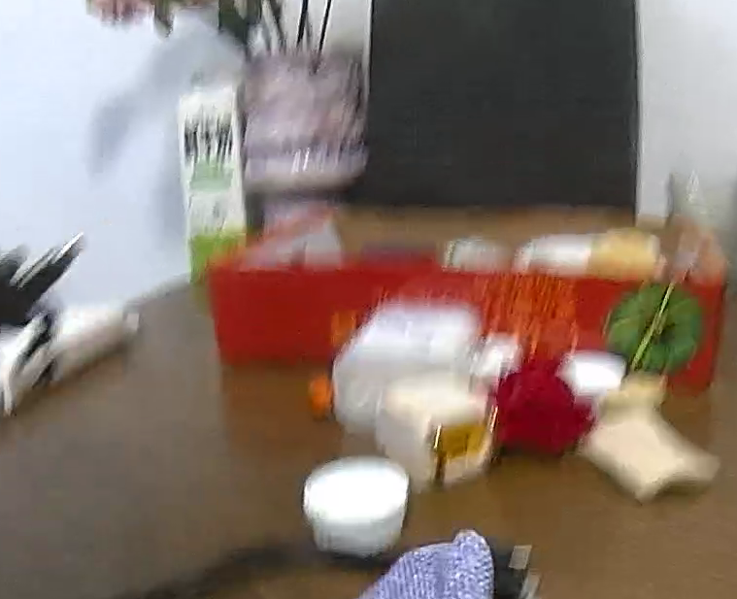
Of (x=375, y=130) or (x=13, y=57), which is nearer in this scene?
(x=375, y=130)

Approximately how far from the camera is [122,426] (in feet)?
1.315

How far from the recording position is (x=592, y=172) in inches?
23.83

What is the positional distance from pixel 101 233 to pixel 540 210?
63.5cm

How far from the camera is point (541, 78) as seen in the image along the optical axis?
1.996 feet

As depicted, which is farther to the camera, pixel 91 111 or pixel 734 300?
pixel 91 111

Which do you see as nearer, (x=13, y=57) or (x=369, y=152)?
(x=369, y=152)

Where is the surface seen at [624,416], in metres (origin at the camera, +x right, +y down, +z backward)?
(0.125, 0.055, -0.336)

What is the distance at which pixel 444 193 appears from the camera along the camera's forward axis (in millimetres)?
666

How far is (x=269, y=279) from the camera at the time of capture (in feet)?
1.481

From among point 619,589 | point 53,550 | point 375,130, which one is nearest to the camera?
point 619,589

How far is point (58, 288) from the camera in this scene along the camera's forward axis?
1.039m

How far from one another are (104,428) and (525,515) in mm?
252

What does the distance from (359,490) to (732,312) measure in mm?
414

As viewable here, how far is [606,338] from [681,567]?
18.5 cm

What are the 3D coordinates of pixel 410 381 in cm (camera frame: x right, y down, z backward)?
(2.1, 4.0, -35.7)

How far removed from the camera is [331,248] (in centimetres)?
64.9

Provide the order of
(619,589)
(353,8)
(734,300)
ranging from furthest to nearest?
(353,8), (734,300), (619,589)

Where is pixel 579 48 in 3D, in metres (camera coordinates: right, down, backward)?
(0.172, -0.226, -0.587)

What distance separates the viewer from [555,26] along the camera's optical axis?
592 mm

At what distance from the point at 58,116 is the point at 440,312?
2.613 feet

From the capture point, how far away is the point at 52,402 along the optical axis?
0.456 metres

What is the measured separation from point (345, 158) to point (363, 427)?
0.401 meters
